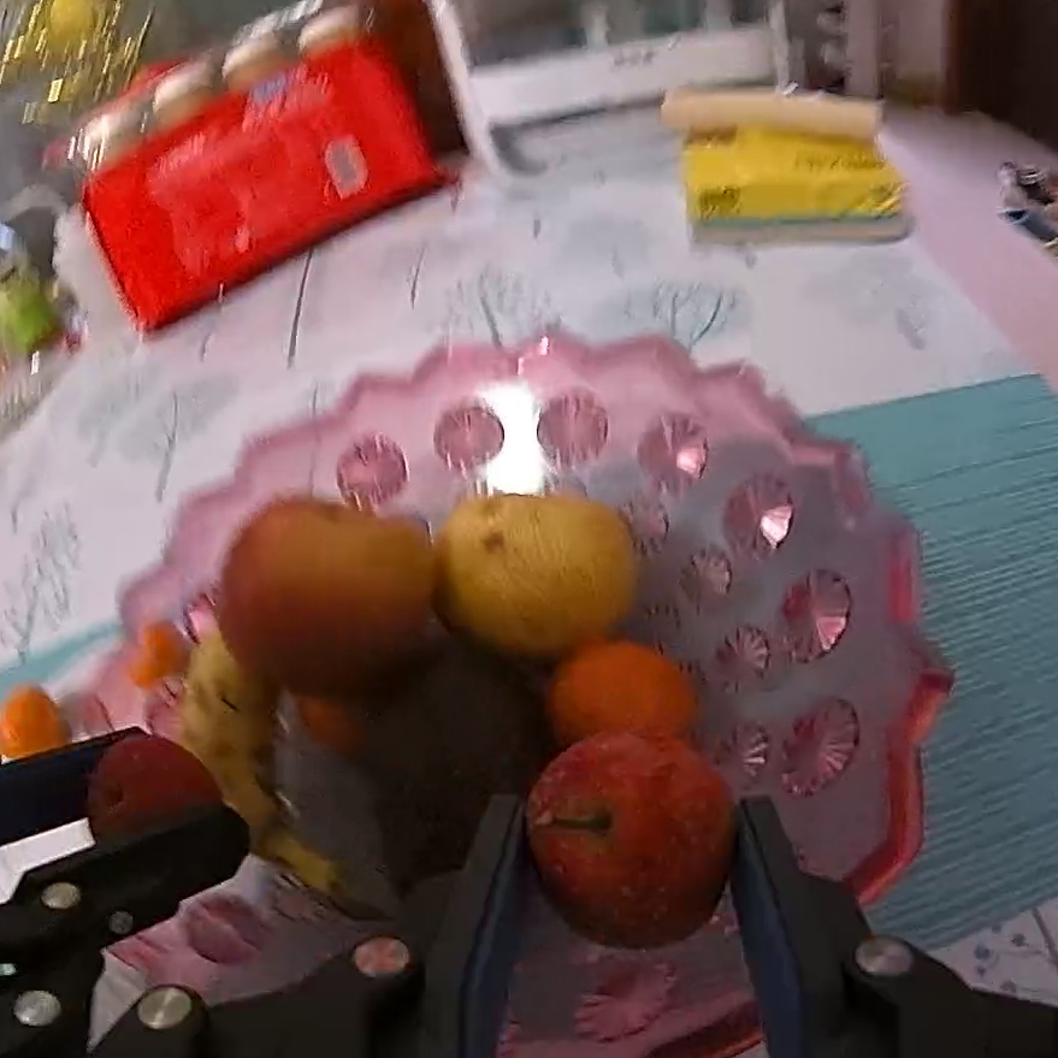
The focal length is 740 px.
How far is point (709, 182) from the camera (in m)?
0.385
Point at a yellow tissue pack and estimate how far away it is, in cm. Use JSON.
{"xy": [749, 173], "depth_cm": 37.9}
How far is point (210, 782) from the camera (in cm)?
14.6
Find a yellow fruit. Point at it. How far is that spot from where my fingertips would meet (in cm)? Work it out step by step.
Where the fingertips would meet: at (634, 827), depth: about 12.9 cm
Yellow fruit: at (536, 575), depth: about 20.9 cm
Ahead = object depth - fingertip depth = 20.9 - 12.9 = 8.0 cm
Right of the fingertips: about -2.7 cm
Down from the fingertips: about -5.0 cm
Total distance = sqrt(ahead^2 + right^2 + down^2) = sqrt(8.0^2 + (-2.7)^2 + (-5.0)^2) = 9.8 cm
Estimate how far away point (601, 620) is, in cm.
22.2
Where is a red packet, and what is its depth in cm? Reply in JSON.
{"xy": [321, 147], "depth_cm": 46.1}
